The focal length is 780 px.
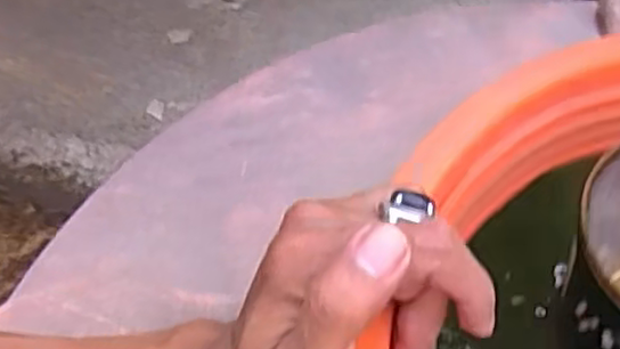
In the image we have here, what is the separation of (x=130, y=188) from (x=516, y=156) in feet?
0.719

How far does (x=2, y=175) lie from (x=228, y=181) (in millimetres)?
1416

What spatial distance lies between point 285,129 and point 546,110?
0.160 metres

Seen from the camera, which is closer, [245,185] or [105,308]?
[105,308]

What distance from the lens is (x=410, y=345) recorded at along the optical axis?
28.1 cm

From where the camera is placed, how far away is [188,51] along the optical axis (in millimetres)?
1896

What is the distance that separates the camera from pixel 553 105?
375mm

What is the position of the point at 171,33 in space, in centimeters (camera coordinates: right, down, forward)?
(-33.3, -34.1, 192.4)

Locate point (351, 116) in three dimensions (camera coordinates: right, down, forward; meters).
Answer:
(0.025, -0.034, 0.460)

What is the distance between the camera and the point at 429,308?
0.274m

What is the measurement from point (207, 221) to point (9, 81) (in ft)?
5.129

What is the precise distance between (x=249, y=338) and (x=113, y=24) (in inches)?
69.33

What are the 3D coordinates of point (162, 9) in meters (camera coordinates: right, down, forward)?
(-0.366, -0.411, 1.984)

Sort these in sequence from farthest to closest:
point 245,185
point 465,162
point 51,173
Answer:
point 51,173 → point 245,185 → point 465,162

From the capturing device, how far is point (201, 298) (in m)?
0.373

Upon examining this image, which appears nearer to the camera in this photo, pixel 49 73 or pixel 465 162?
pixel 465 162

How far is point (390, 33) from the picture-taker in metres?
0.534

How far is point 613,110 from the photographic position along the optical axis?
398 mm

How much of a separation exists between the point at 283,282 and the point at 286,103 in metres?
0.249

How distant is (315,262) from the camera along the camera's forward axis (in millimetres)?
249

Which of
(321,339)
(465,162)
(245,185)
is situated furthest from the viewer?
(245,185)

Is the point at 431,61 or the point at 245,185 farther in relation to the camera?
the point at 431,61

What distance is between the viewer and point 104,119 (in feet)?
5.668
